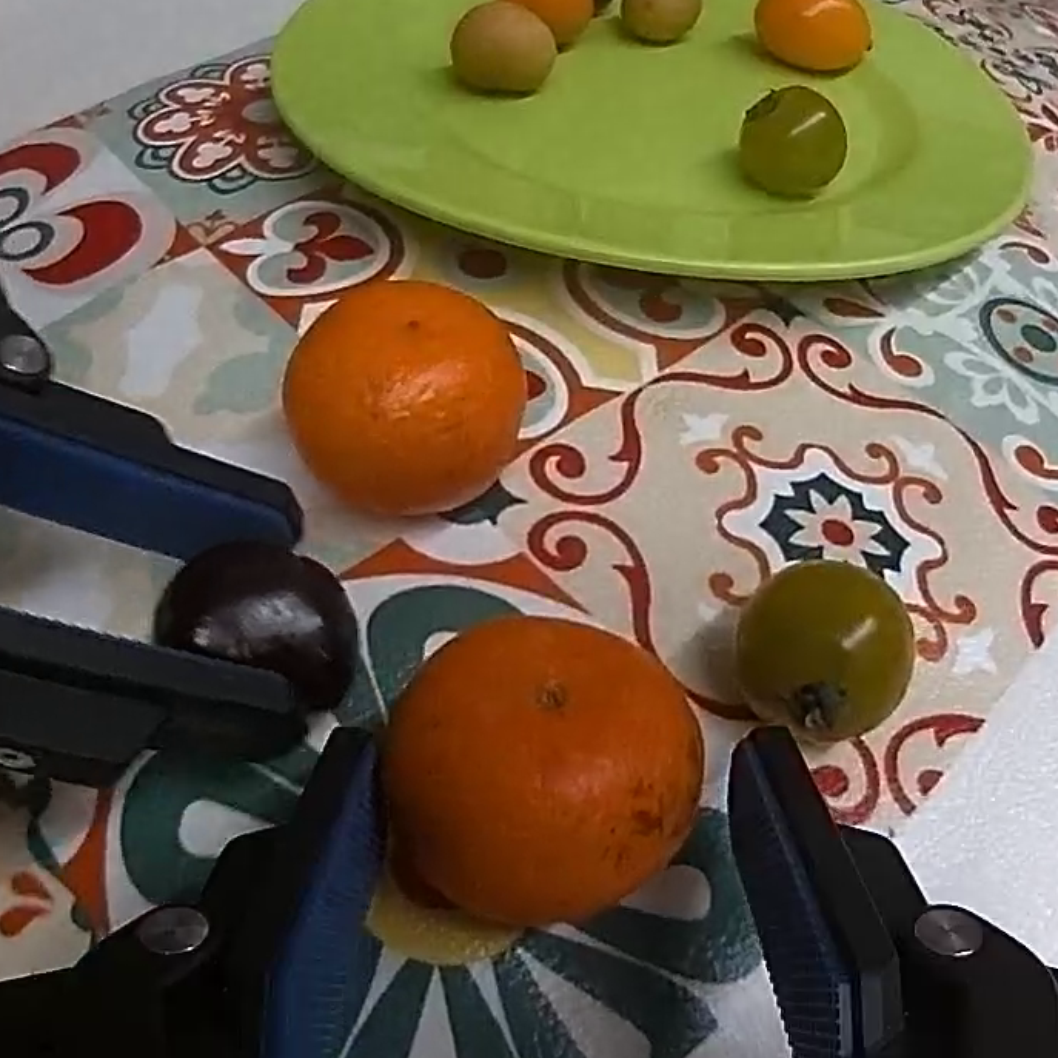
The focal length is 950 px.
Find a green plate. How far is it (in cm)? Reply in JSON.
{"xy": [947, 204], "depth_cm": 21.1}
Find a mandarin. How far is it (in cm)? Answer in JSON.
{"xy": [542, 767], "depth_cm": 10.3}
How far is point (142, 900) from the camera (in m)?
0.116
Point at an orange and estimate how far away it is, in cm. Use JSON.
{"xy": [404, 393], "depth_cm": 14.1}
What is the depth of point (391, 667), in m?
0.144
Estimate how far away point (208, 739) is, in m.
0.115
